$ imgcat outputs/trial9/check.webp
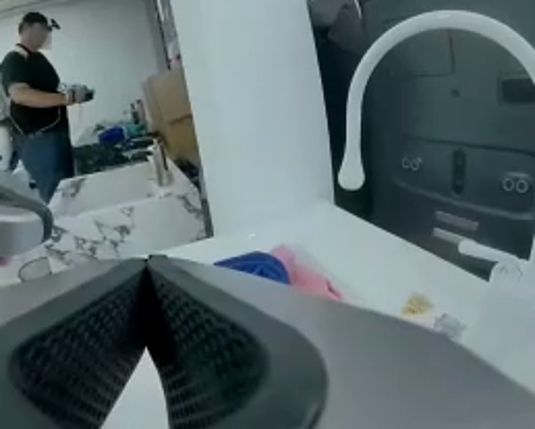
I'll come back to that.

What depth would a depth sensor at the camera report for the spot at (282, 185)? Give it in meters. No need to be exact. about 0.67 metres
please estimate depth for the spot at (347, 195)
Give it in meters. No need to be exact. about 0.94 metres
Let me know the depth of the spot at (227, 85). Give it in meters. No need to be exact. about 0.54 metres
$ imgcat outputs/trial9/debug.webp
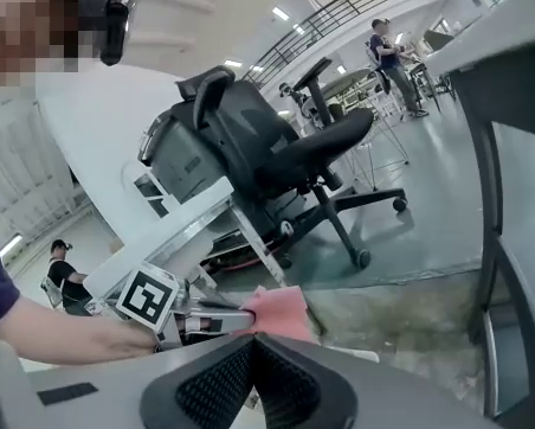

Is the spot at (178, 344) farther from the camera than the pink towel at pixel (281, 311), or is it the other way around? the pink towel at pixel (281, 311)
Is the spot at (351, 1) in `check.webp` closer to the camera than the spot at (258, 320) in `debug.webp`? no
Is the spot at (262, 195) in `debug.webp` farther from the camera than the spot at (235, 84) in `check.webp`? yes
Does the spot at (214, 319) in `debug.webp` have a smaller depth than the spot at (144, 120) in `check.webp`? yes
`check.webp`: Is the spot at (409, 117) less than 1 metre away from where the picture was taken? yes
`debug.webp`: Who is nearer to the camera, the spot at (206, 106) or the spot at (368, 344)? the spot at (206, 106)
